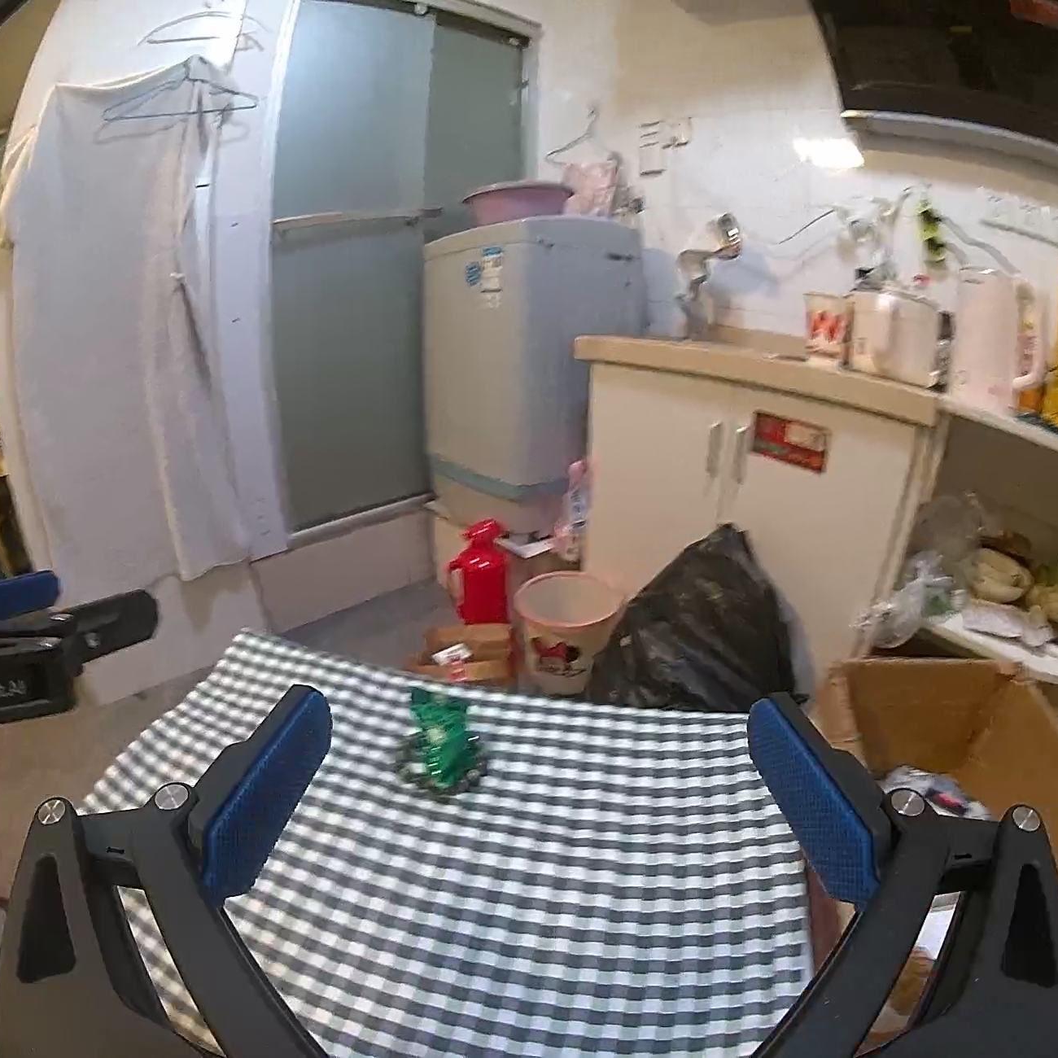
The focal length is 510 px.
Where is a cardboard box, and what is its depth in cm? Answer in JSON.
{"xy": [490, 666], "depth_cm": 90.5}
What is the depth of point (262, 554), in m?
1.244
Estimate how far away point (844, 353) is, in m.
0.697
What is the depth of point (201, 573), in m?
1.061
